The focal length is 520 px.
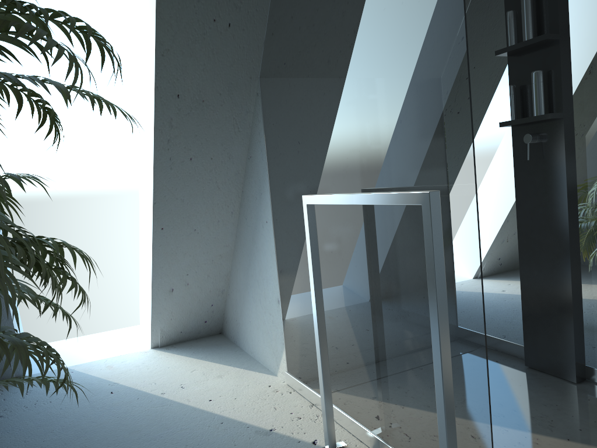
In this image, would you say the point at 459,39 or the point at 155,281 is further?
the point at 155,281

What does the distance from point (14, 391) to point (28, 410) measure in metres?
0.33

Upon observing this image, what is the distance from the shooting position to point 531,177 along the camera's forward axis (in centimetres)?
215

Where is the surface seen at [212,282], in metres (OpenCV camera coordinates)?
(-0.49, 0.33, 2.92)

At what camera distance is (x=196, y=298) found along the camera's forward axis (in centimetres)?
295

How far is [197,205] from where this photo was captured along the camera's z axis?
8.30ft

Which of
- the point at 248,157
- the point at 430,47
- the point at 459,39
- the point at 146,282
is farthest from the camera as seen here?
the point at 146,282

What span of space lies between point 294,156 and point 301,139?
0.10 meters

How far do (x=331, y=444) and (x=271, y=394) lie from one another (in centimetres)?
56

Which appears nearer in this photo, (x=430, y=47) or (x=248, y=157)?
(x=430, y=47)

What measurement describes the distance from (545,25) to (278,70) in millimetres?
1053

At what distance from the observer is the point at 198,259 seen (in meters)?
2.77

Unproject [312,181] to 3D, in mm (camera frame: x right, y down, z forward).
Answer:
(50, -156, 1886)

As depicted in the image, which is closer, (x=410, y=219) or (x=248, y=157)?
(x=410, y=219)

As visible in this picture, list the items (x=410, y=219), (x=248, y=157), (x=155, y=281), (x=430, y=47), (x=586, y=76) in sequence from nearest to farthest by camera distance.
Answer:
1. (x=430, y=47)
2. (x=410, y=219)
3. (x=586, y=76)
4. (x=248, y=157)
5. (x=155, y=281)

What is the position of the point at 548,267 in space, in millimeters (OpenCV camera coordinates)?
(1031, 179, 2128)

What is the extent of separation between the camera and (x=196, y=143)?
231 centimetres

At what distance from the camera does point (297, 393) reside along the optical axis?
223 cm

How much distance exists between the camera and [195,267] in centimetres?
279

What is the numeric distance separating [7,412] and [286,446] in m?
1.37

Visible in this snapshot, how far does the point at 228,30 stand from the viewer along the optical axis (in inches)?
80.3

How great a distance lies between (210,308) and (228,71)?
1.47 metres

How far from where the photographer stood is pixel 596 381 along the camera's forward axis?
2058 mm
